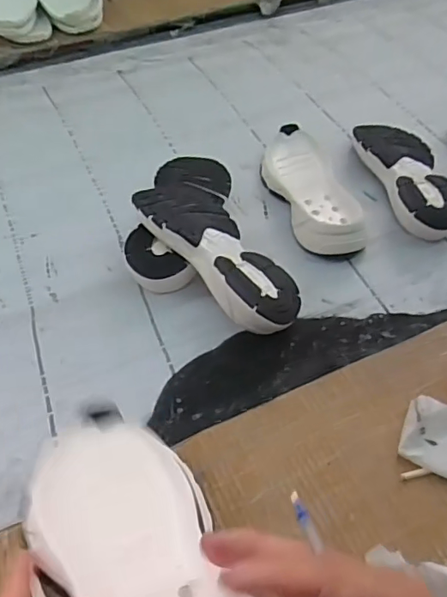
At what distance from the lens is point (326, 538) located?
38.8cm

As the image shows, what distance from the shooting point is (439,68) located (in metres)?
0.910

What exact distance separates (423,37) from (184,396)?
0.880 m

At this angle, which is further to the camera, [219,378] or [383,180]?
[383,180]

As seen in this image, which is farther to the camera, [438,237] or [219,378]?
[438,237]

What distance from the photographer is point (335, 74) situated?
0.925 metres

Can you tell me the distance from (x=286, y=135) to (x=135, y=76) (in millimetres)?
337

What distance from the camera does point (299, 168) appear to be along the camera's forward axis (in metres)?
0.721

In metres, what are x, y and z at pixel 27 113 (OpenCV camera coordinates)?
(-0.318, -0.299, 0.868)

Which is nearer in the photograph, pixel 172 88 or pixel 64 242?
pixel 64 242

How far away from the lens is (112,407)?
0.377 meters

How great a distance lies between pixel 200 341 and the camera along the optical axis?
0.556 meters

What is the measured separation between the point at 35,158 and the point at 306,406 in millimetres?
571

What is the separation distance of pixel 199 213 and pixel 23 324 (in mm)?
236

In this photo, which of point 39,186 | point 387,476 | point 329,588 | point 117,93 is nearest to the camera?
point 329,588

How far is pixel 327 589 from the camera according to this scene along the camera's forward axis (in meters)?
0.186

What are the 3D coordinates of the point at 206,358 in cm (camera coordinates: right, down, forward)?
(-1.8, 6.4, 53.9)

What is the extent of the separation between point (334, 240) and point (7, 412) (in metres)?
0.407

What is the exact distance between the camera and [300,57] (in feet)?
3.147

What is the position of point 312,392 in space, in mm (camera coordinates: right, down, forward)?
(83, 88, 469)

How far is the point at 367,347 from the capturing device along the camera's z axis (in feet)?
1.795

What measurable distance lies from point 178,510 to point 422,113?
2.488 ft

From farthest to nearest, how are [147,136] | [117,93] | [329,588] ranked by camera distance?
[117,93] → [147,136] → [329,588]
